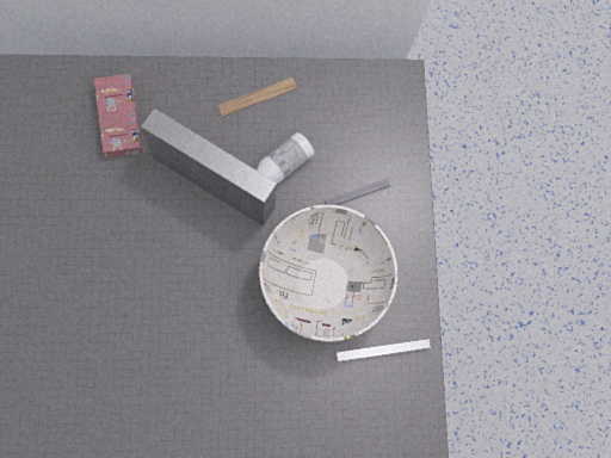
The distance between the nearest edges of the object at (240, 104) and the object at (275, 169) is 8.8 centimetres.
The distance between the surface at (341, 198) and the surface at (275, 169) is 12.8 centimetres.
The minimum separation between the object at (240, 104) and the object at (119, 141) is 14.0 centimetres.
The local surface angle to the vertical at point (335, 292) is 90°.
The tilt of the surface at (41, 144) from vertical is 90°.
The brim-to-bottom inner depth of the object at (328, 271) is 10.8 centimetres.
